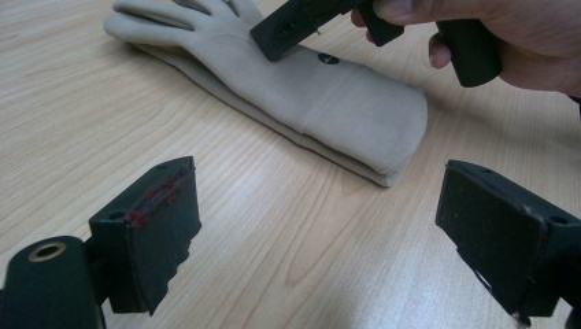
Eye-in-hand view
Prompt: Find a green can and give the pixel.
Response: No green can in view

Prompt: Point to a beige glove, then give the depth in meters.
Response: column 343, row 103, 0.179 meters

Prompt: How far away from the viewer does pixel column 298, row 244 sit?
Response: 0.143 meters

